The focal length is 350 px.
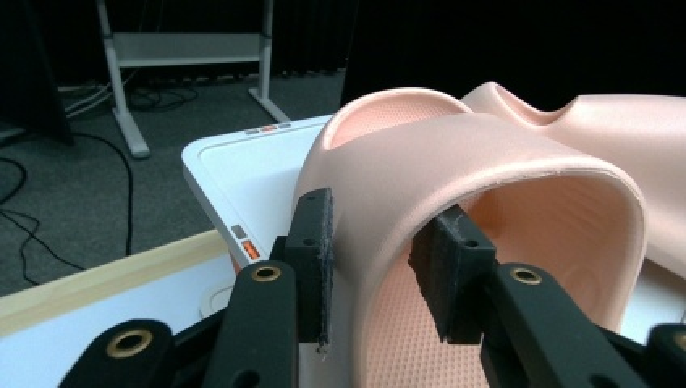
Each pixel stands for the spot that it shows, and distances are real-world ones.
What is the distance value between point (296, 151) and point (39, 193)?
57.88 inches

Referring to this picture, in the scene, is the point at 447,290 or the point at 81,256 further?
the point at 81,256

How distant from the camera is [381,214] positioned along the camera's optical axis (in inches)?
3.35

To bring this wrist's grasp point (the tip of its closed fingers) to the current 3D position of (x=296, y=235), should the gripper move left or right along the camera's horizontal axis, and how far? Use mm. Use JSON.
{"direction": "left", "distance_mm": 20}

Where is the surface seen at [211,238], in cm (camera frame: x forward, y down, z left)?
(41.0, 5.2, 15.4)

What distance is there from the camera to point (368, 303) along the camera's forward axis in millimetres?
83

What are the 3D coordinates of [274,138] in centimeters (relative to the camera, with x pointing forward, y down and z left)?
(25.1, -4.0, 4.9)

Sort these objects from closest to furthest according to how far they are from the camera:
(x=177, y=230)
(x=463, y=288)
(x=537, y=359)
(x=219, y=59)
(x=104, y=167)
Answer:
(x=537, y=359), (x=463, y=288), (x=177, y=230), (x=104, y=167), (x=219, y=59)

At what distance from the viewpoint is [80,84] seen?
1790mm

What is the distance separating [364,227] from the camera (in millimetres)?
87

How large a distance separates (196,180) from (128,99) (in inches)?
79.15

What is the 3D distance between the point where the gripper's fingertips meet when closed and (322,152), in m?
0.052

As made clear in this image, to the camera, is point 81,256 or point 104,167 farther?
point 104,167

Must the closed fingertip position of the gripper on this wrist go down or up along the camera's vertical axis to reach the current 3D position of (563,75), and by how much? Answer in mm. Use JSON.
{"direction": "up", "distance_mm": 365}

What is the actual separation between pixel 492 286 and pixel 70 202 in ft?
5.097

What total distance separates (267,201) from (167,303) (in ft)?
0.641

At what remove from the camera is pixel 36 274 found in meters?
1.034

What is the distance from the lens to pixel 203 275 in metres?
0.347

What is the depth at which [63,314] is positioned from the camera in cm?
29.5

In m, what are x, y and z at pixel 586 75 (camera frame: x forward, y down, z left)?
(0.997, -0.342, -0.697)

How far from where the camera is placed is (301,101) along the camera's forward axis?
2.275 m

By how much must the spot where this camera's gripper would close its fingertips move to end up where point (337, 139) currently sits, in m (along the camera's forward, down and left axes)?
(0.051, -0.033, 0.012)

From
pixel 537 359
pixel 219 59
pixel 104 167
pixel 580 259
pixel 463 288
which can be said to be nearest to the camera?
pixel 537 359

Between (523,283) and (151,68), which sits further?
(151,68)

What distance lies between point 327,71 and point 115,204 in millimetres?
1842

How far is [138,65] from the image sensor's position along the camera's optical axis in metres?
1.628

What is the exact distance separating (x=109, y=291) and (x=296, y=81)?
234.3 centimetres
